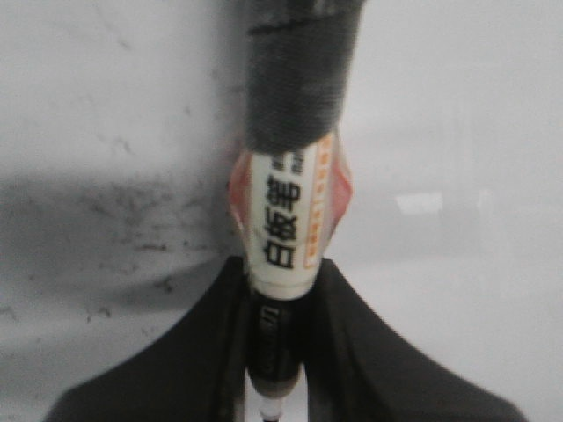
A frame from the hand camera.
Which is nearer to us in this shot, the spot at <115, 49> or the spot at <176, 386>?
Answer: The spot at <176, 386>.
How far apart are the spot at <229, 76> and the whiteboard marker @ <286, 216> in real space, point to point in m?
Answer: 0.034 m.
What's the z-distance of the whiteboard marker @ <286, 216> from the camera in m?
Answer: 0.089 m.
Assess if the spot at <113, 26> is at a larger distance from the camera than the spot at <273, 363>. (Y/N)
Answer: N.
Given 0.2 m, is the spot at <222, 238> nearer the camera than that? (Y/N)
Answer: Y.
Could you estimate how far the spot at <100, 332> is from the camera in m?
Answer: 0.145 m.
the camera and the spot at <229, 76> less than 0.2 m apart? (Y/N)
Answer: Y.
